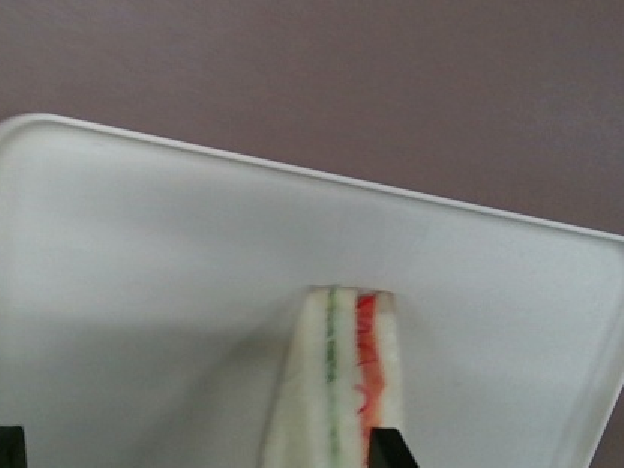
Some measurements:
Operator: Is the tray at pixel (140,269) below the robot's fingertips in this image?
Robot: nope
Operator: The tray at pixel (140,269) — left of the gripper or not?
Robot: yep
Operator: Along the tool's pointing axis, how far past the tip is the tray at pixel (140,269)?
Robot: 0.146 m
